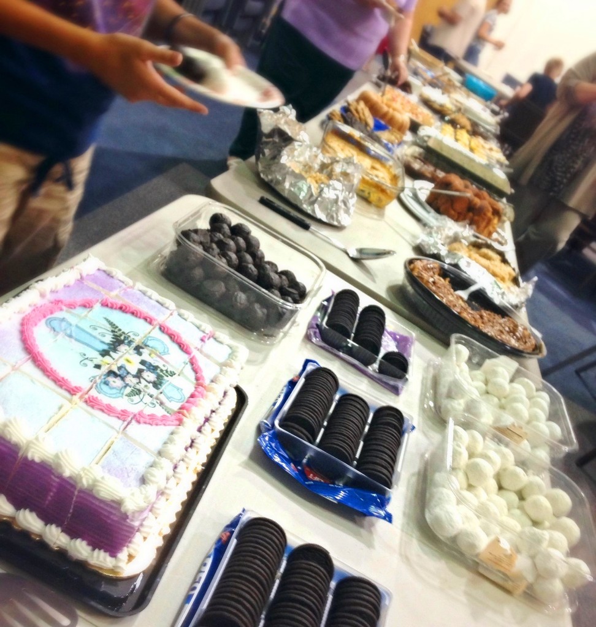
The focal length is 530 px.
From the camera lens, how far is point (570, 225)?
2879mm

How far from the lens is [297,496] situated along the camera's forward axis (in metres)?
0.76

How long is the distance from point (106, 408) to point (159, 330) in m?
0.18

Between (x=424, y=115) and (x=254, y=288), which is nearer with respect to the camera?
(x=254, y=288)

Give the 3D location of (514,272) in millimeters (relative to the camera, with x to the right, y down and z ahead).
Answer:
(710, -134, 1729)

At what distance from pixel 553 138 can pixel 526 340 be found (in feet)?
6.04

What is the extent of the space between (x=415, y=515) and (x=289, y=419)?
0.27m

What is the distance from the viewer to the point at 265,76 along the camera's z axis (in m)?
1.87

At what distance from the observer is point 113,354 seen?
2.10 feet

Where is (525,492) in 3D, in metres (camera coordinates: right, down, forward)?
(0.40, 0.32, 0.93)

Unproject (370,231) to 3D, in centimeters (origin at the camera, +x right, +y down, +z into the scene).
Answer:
(21, -24, 156)

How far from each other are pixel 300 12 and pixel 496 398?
133 cm

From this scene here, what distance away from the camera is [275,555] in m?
0.61

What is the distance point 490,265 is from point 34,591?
4.95ft

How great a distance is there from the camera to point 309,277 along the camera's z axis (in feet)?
3.67

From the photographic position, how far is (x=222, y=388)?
699 millimetres

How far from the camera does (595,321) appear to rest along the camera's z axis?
444 cm

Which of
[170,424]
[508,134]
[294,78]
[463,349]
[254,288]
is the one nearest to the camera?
[170,424]

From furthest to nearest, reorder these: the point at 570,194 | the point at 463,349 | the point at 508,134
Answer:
1. the point at 508,134
2. the point at 570,194
3. the point at 463,349

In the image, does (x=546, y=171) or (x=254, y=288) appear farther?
(x=546, y=171)

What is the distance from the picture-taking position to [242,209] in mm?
1306

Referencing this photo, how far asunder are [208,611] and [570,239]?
5.24 m
